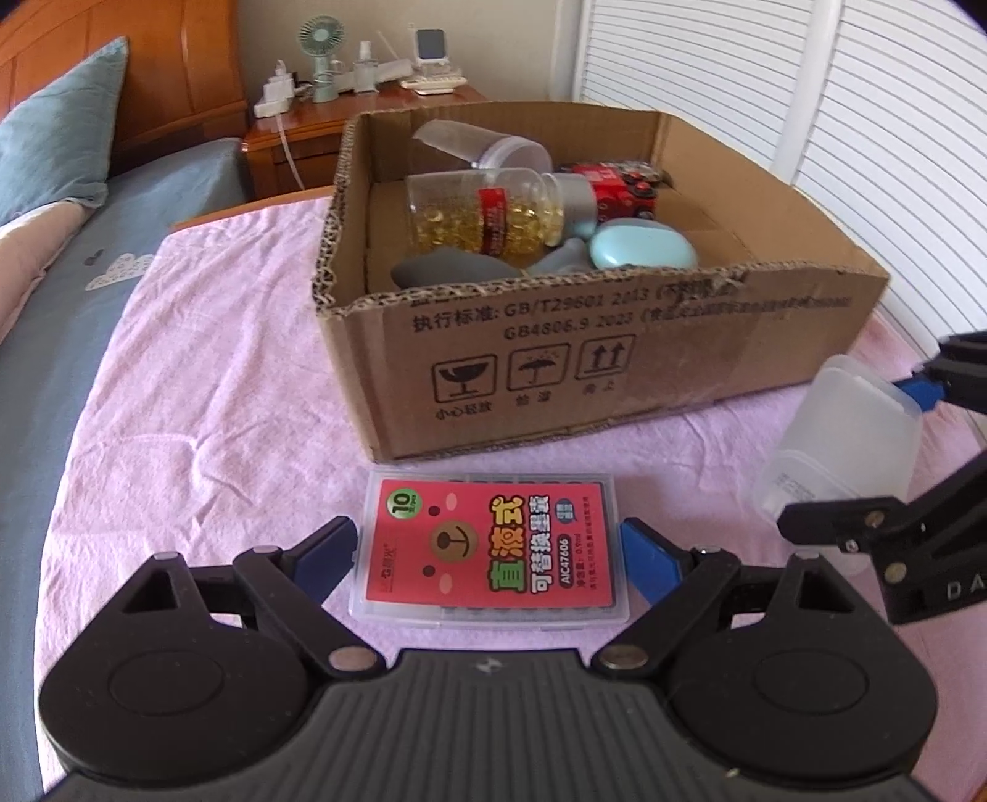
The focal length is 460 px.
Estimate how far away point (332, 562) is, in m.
0.121
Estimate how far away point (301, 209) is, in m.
0.302
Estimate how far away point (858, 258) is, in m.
0.167
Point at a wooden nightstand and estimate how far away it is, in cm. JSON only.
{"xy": [313, 126], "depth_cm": 64.4}
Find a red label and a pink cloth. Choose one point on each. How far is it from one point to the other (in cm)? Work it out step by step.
Red label: at (478, 544), depth ≈ 13.7 cm
Pink cloth: at (214, 441), depth ≈ 17.4 cm
Difference in the image plane ≈ 11.9 cm
Depth difference = 17.4 − 13.7 = 3.7 cm
Total distance = √(difference in the image plane² + depth difference²) = √(11.9² + 3.7²) = 12.5 cm
